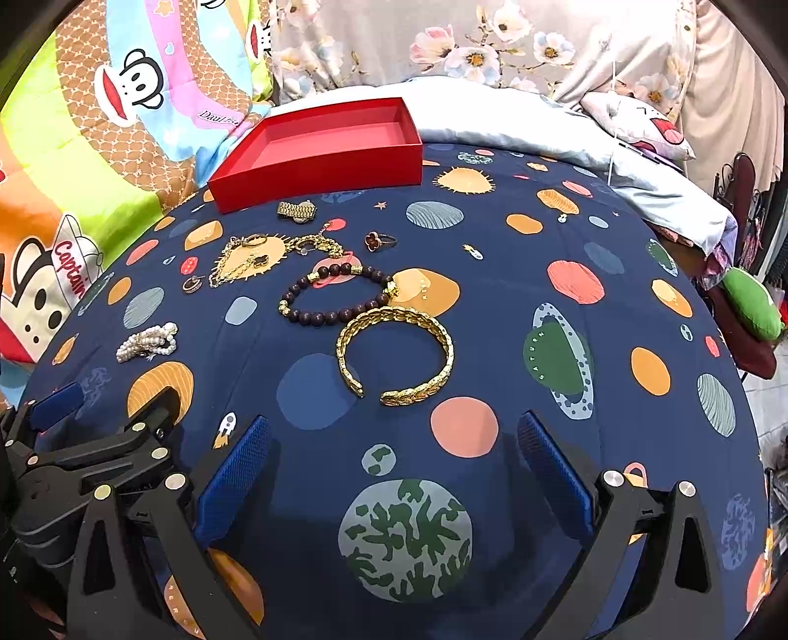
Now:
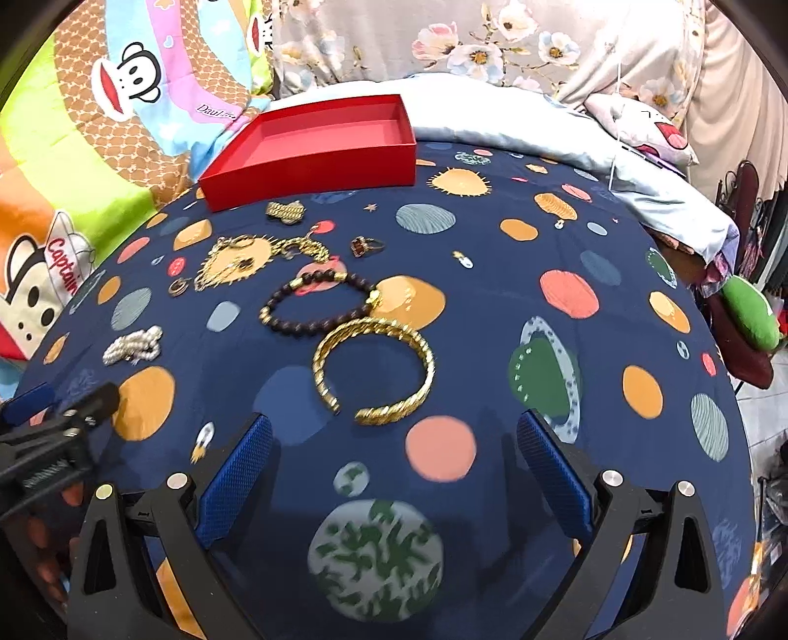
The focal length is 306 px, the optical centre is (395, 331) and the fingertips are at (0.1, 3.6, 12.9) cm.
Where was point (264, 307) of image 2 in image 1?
[283, 300]
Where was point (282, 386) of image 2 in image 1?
[305, 373]
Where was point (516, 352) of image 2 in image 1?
[530, 335]
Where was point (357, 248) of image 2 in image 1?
[370, 243]
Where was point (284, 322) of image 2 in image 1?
[304, 313]
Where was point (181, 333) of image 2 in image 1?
[197, 329]
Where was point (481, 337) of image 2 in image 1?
[496, 322]
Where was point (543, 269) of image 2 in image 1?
[550, 259]
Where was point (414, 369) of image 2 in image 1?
[434, 352]
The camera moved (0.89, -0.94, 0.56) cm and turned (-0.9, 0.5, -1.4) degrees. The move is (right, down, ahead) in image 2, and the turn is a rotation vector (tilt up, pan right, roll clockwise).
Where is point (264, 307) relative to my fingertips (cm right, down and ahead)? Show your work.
In image 1: (283, 300)
Lens distortion: too large to triangulate
Estimated depth ≈ 17.6 cm
Right of the camera ≈ -8.1 cm
Down from the camera ≈ -1.5 cm
From the fingertips = (right, down, depth) - fingertips = (-8.1, -1.5, 17.6) - (0.1, 3.6, 12.9) = (-8.2, -5.1, 4.7) cm
Between the fingers? no
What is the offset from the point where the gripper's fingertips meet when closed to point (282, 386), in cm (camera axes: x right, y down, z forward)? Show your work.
In image 1: (305, 373)
Lens distortion: small
Corrected for the turn = (305, 373) rotated by (0.9, -0.5, 1.4) degrees = (301, 366)
Disparity in y = 366 - 386 = -20 px
Pixels from centre = 366 - 331 = 35 px
Depth = (focal length × move down - pixels from centre × move ahead) / disparity = (306 × (-0.94) - 35 × 0.56) / (-20) = (-287.64 - 19.6) / (-20) = -307.24 / (-20) = 15.4 cm
Right of the camera ≈ -6.1 cm
Down from the camera ≈ 2.9 cm
From the fingertips = (right, down, depth) - fingertips = (-6.1, 2.9, 15.4) - (0.1, 3.6, 12.9) = (-6.2, -0.7, 2.5) cm
Between the fingers? no
